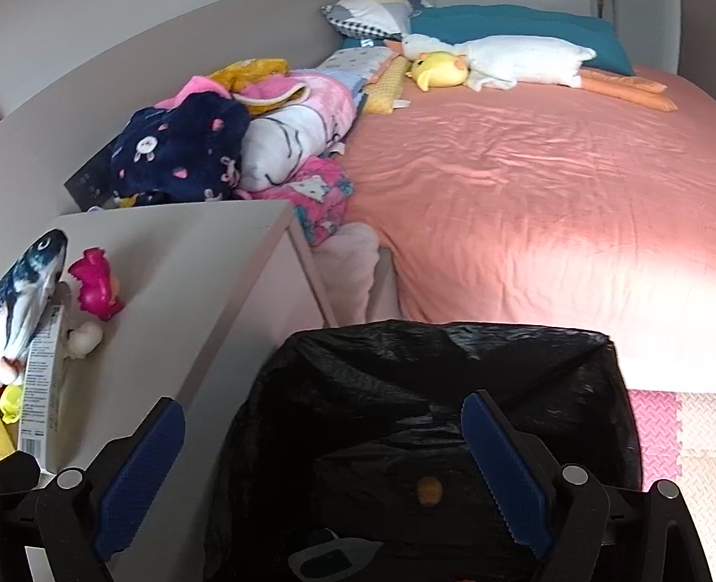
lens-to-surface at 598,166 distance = 29.8 inches
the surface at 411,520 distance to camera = 14.7 inches
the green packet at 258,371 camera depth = not in view
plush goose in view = true
